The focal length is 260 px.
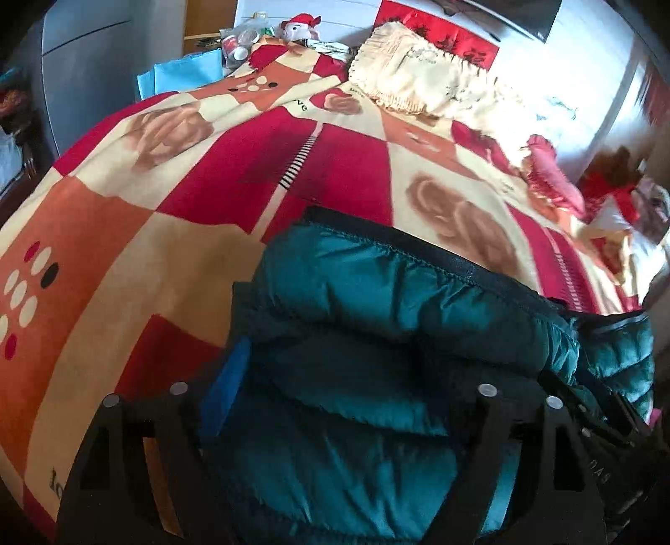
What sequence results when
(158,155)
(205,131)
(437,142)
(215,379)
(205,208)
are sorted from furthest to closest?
(437,142) → (205,131) → (158,155) → (205,208) → (215,379)

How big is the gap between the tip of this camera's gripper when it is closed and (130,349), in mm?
151

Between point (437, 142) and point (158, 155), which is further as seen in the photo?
point (437, 142)

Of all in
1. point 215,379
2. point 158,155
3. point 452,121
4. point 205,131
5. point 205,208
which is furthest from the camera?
point 452,121

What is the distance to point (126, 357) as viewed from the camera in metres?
0.14

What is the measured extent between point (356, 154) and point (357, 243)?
31.5 cm

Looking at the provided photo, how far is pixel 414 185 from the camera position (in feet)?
1.14

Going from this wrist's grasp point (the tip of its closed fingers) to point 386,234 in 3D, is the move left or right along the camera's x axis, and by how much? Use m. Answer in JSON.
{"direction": "right", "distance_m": 0.023}

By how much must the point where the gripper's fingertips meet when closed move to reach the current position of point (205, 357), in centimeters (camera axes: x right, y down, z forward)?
(-8.8, 2.4, 3.0)

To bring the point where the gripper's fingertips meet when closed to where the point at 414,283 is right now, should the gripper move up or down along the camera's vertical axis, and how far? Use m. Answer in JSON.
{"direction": "up", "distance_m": 0.031}

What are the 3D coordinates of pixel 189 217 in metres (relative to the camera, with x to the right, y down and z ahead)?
(-0.142, -0.057, 0.227)

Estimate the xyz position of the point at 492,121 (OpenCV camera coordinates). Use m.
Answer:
(0.575, -0.543, 0.665)

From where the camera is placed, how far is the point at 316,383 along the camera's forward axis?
0.334 feet

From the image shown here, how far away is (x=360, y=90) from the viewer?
0.62 metres

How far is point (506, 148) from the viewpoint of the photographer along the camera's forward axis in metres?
0.68

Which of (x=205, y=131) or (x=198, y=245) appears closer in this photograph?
(x=198, y=245)

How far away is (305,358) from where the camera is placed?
10.8 cm

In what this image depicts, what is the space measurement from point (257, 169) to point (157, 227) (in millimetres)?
137

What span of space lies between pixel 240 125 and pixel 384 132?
0.28 meters

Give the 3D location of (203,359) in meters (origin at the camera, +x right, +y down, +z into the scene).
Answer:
(-0.090, 0.060, 0.159)

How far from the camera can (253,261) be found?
8.35 inches

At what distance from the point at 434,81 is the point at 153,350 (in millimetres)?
973

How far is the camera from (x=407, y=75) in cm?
62.0

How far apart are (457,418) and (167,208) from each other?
29.3cm

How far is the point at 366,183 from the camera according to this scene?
31.7 cm

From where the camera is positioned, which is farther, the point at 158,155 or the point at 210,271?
the point at 158,155
